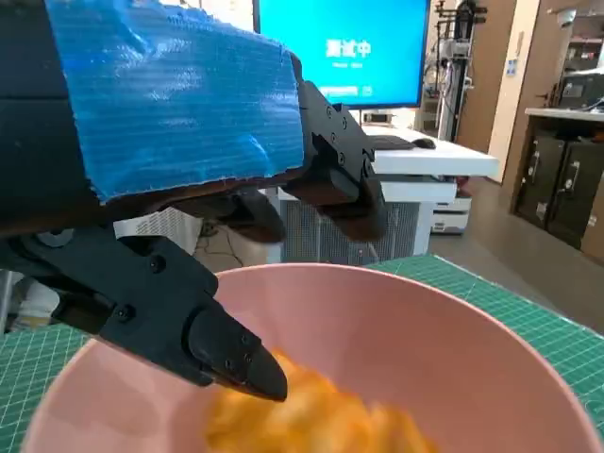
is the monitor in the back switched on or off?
it's on, showing a bright blue screen with white text.
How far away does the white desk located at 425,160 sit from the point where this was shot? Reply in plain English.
From the lens, the white desk located at 425,160 is about 1000 millimetres away.
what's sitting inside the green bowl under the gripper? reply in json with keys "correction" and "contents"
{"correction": "the bowl is pink, not green", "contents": "something blurry and orange-yellow"}
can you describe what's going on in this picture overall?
a black robotic gripper with blue tape on it is reaching over a pink bowl holding something blurry and orange. the bowl sits on a green gridded mat. behind it there's a white desk, a lit screen and some dark cabinets in what looks like a lab or workshop.
